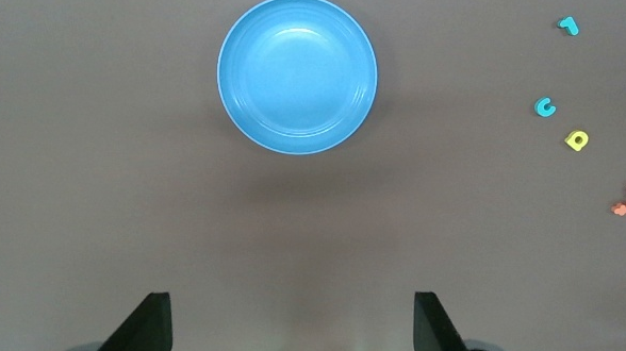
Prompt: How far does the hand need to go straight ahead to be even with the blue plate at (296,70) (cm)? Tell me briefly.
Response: 37.2 cm along the approach axis.

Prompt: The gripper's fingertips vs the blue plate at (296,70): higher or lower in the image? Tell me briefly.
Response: The gripper's fingertips are lower in the image.

